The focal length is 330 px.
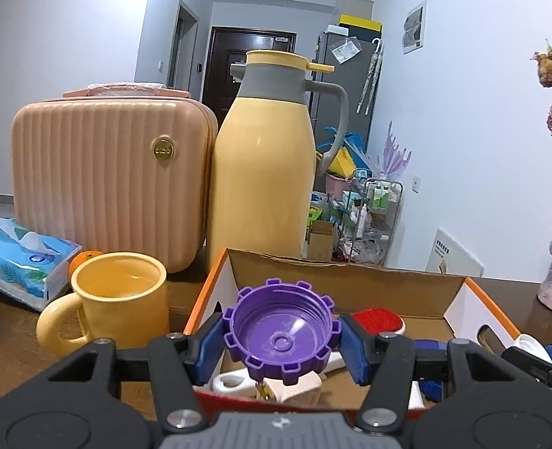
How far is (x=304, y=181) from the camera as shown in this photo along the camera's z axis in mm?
424

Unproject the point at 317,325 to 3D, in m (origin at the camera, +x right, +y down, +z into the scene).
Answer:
(0.019, 0.047, 0.149)

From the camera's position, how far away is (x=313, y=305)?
15.4 centimetres

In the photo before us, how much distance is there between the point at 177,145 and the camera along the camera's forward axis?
1.232 ft

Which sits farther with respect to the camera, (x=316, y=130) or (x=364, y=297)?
(x=316, y=130)

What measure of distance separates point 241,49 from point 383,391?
475.6 centimetres

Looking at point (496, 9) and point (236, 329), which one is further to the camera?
point (496, 9)

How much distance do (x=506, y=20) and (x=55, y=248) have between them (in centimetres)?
155.6

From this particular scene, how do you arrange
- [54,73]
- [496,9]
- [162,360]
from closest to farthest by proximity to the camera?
[162,360] → [496,9] → [54,73]

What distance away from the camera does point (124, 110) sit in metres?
0.36

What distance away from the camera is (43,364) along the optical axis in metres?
0.25

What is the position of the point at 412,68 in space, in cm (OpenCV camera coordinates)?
(89.7, -104.4, 190.6)

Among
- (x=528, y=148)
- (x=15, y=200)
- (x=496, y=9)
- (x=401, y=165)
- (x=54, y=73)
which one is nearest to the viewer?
(x=15, y=200)

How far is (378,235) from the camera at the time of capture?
2076 mm

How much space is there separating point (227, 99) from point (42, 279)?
4.41 metres

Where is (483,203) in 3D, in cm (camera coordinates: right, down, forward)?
(80.9, -9.0, 112.7)

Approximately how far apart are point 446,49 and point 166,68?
255.0 cm

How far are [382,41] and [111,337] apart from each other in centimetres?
308.5

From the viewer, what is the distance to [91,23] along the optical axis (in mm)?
2088

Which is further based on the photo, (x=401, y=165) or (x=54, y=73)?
(x=54, y=73)

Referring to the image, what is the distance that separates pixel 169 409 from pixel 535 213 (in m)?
1.13

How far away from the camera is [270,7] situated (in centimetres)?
387.0

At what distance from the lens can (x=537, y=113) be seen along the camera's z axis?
0.80 metres
